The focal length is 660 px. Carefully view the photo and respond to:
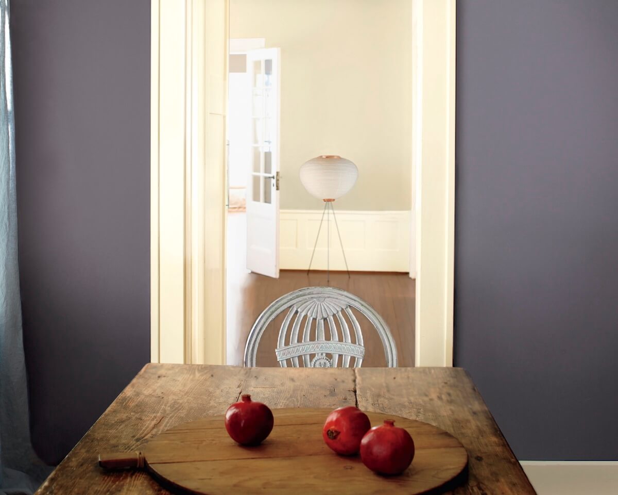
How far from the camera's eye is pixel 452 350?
2.80 meters

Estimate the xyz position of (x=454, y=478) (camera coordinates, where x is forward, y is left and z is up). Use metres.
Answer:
(1.21, -0.26, -0.42)

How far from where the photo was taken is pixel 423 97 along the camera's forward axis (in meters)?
2.72

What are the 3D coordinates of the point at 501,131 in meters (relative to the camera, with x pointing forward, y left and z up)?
(2.72, -0.79, 0.47)

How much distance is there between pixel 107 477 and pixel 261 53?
19.6 ft

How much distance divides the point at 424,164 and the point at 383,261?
4811mm

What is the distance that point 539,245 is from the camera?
9.04ft

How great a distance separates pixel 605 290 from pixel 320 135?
4.99 m

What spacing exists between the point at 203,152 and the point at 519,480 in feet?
6.98

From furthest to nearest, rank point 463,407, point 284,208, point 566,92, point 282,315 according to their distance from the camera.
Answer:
point 284,208
point 282,315
point 566,92
point 463,407

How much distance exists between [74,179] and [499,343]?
194cm

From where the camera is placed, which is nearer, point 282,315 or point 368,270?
point 282,315

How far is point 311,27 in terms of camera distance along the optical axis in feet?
23.8

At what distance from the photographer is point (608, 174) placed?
8.90ft

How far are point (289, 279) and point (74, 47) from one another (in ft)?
14.7

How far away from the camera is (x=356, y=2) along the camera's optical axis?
7.16 meters

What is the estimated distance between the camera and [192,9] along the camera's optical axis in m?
2.81

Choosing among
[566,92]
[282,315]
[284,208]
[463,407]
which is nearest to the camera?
[463,407]

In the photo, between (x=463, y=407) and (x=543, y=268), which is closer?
(x=463, y=407)

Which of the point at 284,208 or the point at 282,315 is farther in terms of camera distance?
the point at 284,208

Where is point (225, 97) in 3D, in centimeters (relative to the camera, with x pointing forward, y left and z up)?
(320, 40, 72)

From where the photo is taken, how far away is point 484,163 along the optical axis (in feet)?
8.96

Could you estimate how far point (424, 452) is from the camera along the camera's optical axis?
1312mm
